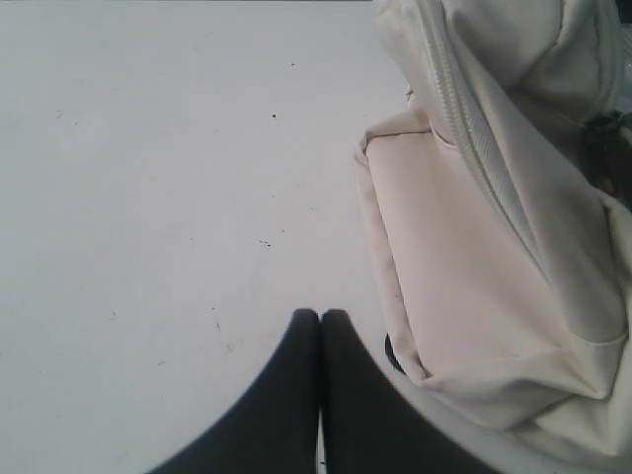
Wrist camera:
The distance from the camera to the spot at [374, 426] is seven centimetres.
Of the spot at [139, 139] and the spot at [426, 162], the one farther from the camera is the spot at [139, 139].
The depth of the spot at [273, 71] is fifty-one centimetres.
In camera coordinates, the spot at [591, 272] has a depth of eighteen centimetres.
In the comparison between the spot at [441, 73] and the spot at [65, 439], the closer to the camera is the spot at [441, 73].
